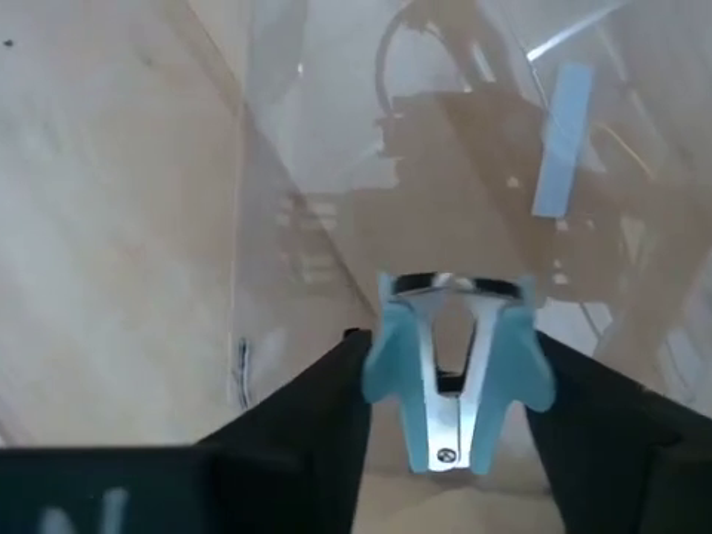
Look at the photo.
- In the actual world, point column 456, row 238 is how far from point column 663, row 248? In mm, please.
- approximately 62 mm
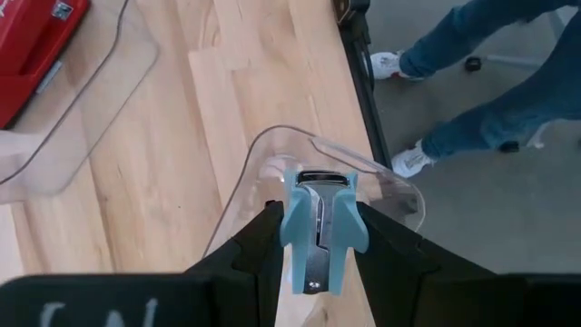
- In the actual world, point column 420, row 213 is how far from point column 142, row 64? In mm, please.
- approximately 394 mm
